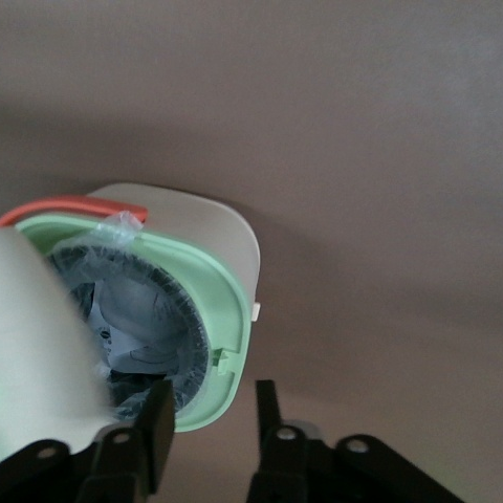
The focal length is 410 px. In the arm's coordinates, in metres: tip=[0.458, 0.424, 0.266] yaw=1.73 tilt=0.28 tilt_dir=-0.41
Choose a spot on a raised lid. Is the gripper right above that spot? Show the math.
Raised lid: at (23, 347)
Spot straight below the gripper: (274, 210)
Offset right in the image ~ -0.113 m
Offset up in the image ~ -0.014 m
Image right, in the arm's axes = (cos(yaw), sin(yaw)) = (cos(1.73), sin(1.73)) = (-0.159, 0.987)
Image up, in the arm's axes = (-sin(yaw), cos(yaw)) = (-0.987, -0.159)
Move = offset right * image right + offset up * image up = -0.113 * (-0.159, 0.987) + (-0.014) * (-0.987, -0.159) = (0.032, -0.109) m
Goal = tip + move = (0.458, 0.424) + (0.032, -0.109) = (0.490, 0.315) m
Length of the move = sqrt(0.032**2 + (-0.109)**2) = 0.114 m
Lined up (within 0.02 m)? 0.114 >= 0.02, so no
